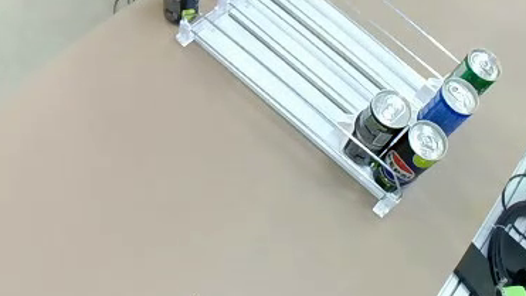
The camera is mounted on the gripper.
Input: What's the black can seen at (382, 119)'s width, in centimeters? Just the number.
Output: 5.1
Input: What's the depth to the black can seen at (382, 119), in centimeters? Just the number.
Output: 58.3
